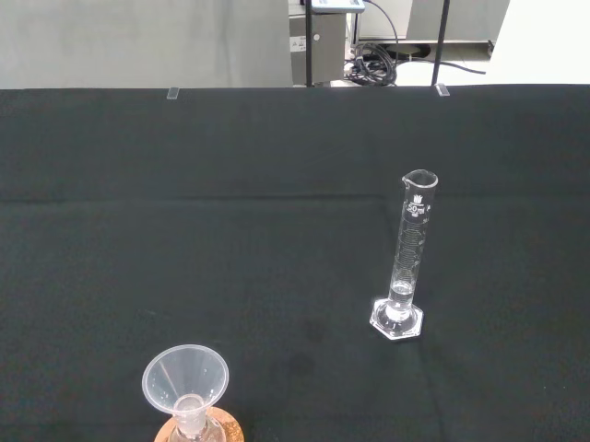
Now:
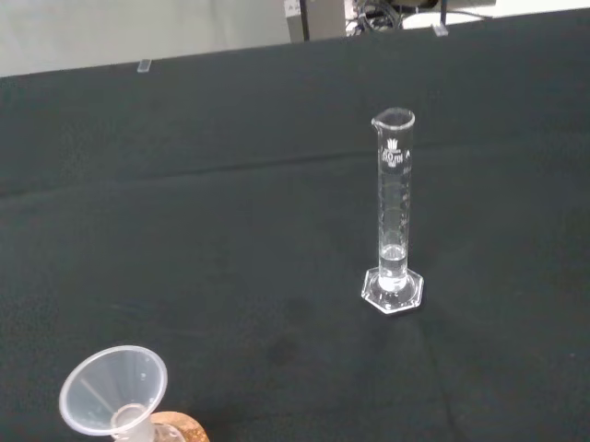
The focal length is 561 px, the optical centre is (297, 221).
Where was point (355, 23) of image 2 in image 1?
[352, 64]
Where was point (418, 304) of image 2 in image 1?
[418, 334]
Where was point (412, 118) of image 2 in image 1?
[436, 179]
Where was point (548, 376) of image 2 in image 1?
[524, 402]
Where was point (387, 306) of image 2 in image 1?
[391, 333]
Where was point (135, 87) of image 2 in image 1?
[165, 113]
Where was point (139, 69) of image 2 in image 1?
[168, 96]
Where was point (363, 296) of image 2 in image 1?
[371, 322]
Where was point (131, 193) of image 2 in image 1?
[164, 211]
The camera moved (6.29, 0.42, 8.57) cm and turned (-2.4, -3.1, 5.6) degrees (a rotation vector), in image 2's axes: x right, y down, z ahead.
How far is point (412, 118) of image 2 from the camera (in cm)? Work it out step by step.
Same point in image 1: (436, 179)
Lens distortion: small
Without the rotation = (436, 179) rotated by (2.4, 3.1, -5.6) degrees = (463, 139)
Parallax in x = 463 - 412 = 51 px
Pixels from centre = 463 - 297 = 166 px
Depth = (focal length * move right - pixels from centre * move ahead) / parallax = (561 * 6.29 - 166 * 8.57) / 51 = (3528.69 - 1422.62) / 51 = 2106.07 / 51 = 41.3 cm
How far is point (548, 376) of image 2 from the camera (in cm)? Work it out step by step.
Same point in image 1: (524, 402)
Lens distortion: small
Without the rotation = (524, 402) rotated by (2.4, 3.1, -5.6) degrees = (573, 356)
Parallax in x = 573 - 548 = 25 px
Pixels from centre = 573 - 297 = 276 px
Depth = (focal length * move right - pixels from centre * move ahead) / parallax = (561 * 6.29 - 276 * 8.57) / 25 = (3528.69 - 2365.32) / 25 = 1163.37 / 25 = 46.5 cm
